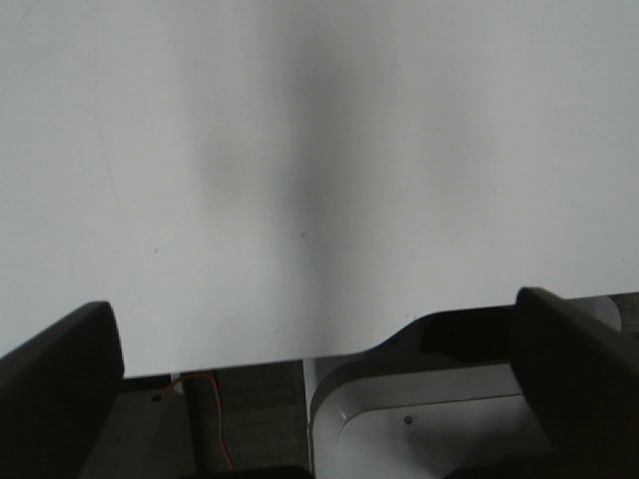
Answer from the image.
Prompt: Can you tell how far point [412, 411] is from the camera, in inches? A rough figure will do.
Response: 21 in.

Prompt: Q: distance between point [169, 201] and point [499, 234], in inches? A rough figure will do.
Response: That's roughly 8 in.

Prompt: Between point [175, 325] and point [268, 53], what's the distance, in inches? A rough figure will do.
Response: Just about 7 in.

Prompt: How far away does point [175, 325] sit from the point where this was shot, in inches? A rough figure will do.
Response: 12 in from the camera.

